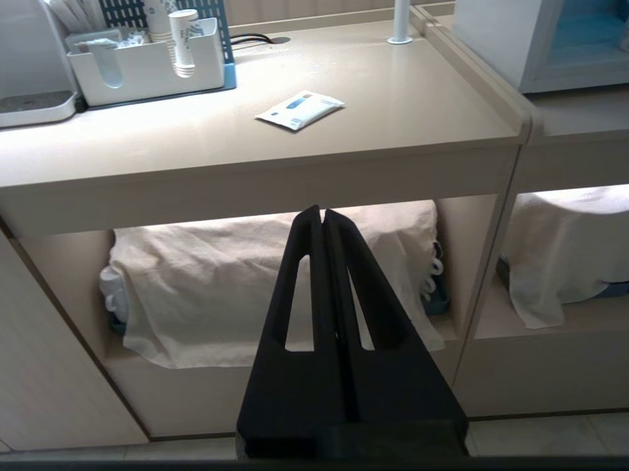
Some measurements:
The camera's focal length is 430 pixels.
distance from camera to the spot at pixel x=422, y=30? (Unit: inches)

About 40.6 inches.

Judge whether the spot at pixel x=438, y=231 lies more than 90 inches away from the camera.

No.

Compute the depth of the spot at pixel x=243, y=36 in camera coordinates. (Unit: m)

About 1.081 meters.

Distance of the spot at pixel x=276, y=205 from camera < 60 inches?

Yes.

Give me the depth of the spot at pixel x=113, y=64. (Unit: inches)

About 30.9 inches.

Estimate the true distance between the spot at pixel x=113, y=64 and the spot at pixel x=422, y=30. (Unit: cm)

About 70.0 centimeters.

